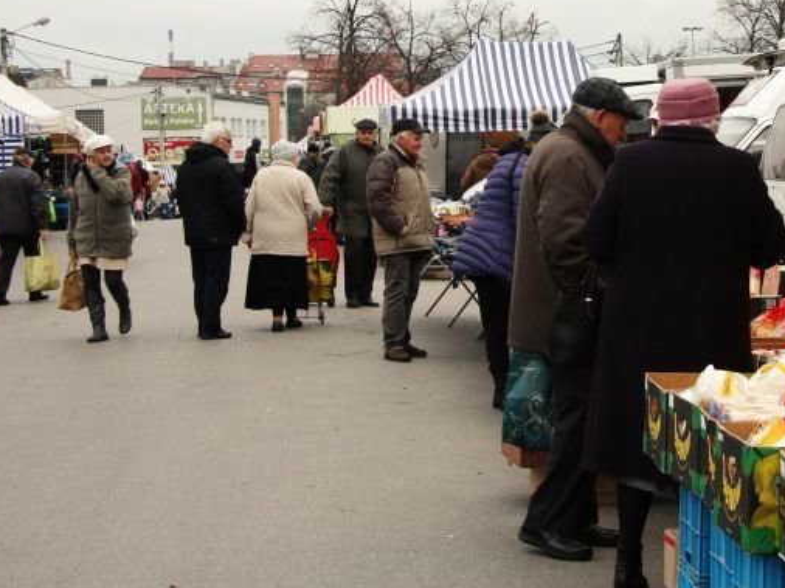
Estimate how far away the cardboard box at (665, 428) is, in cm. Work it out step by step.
Endpoints: (679, 372), (663, 473)
Physical span ≈ 34.8 cm
Span in pixels = sqrt((679 - 663)^2 + (473 - 372)^2) = 102 px
Focal length ≈ 1520 px
Depth = focal length * physical span / span in pixels = 1520 * 34.8 / 102 = 518.6 cm
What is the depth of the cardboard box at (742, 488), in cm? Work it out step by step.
Endpoints: (715, 424), (773, 554)
Physical span ≈ 37.3 cm
Span in pixels = sqrt((773 - 715)^2 + (554 - 424)^2) = 142 px
Depth = focal length * physical span / span in pixels = 1520 * 37.3 / 142 = 399.3 cm
